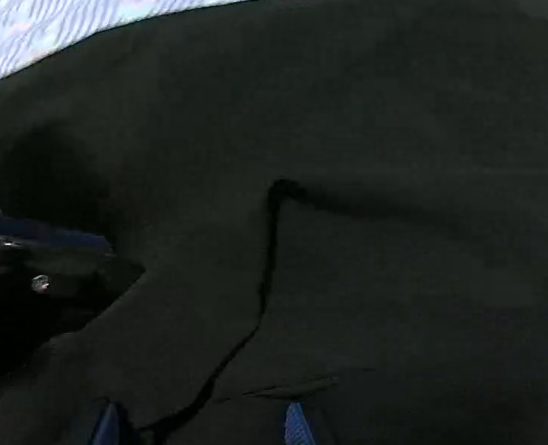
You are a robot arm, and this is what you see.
Relative to the camera, the surface at (345, 369) sits at a depth of 11.3 cm.
Of the surface at (515, 231) and the surface at (153, 222), the one farther from the camera is the surface at (153, 222).
Of the surface at (208, 355) and the surface at (351, 20), the more distant from the viewpoint is the surface at (351, 20).
In camera coordinates, the surface at (36, 266) has a depth of 11.6 cm.
The distance between the lens and the surface at (192, 168) is 15.3 cm.
Going straight from the surface at (345, 369) to the surface at (515, 231) covers 6.2 cm.
